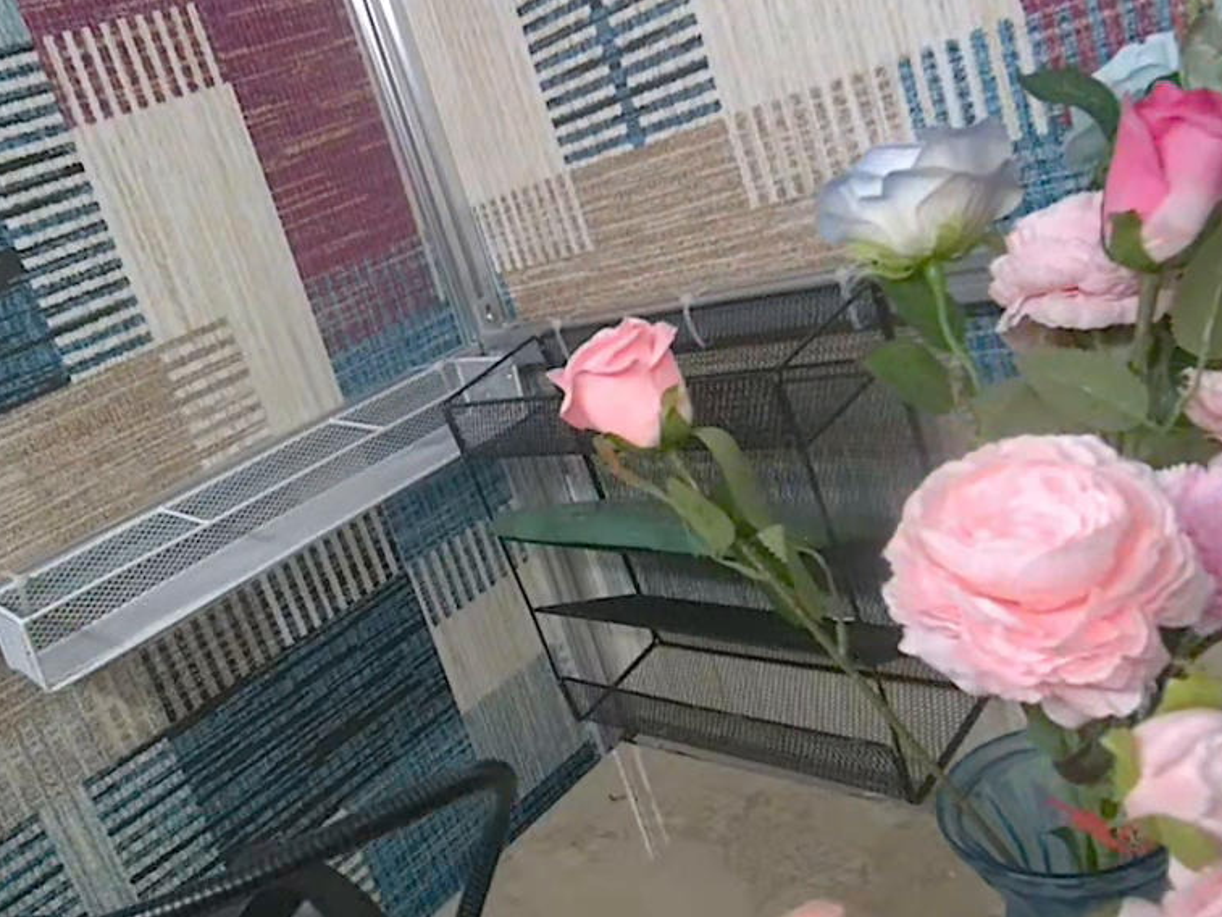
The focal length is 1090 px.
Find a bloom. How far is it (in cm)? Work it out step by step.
Position in the image: (1038, 552)
Endpoints: (968, 689), (1120, 456)
Span in pixels = √((1120 - 968)² + (689 - 456)²) = 278 px
True span ≈ 7.1 cm
Distance from the camera = focal length · true span / span in pixels = 1090 · 7.1 / 278 = 27.8 cm
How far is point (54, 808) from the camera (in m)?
0.797
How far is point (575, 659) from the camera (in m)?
1.027
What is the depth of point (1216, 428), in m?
0.393
